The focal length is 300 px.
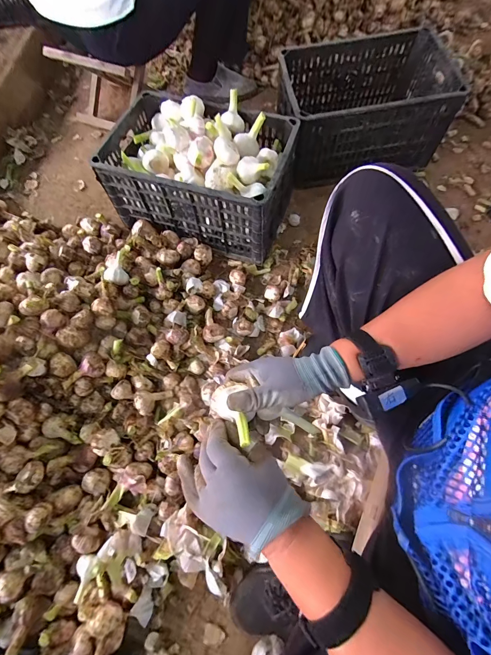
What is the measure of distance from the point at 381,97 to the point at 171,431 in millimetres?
1250

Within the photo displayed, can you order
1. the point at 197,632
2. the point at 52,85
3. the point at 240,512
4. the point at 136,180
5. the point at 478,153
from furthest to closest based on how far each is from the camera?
the point at 52,85, the point at 478,153, the point at 136,180, the point at 197,632, the point at 240,512

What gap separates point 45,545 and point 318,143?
1.147 meters

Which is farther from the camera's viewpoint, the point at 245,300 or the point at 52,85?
the point at 52,85

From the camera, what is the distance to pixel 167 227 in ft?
2.821

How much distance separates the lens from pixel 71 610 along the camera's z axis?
0.552 metres

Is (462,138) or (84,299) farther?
(462,138)

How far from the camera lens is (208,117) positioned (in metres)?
0.822

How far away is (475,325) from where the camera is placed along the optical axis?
322 mm

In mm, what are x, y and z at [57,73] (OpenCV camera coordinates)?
(-760, -1028, 1216)

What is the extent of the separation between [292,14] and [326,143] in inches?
27.83

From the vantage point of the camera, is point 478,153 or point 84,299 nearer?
point 84,299

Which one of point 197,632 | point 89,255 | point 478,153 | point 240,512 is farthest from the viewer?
point 478,153

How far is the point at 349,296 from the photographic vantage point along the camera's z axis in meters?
0.426

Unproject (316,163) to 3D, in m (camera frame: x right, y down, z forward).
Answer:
(0.218, -0.503, 0.918)

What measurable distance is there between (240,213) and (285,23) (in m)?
1.010

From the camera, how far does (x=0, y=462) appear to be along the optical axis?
0.568 m

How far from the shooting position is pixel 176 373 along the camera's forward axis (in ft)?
2.287

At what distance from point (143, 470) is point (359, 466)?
43.2 cm

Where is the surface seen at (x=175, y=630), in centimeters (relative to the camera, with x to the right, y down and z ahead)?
(-12.7, 54.9, 54.4)

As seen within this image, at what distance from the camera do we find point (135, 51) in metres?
0.925

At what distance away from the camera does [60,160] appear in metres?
1.085

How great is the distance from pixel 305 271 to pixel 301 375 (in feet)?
1.719
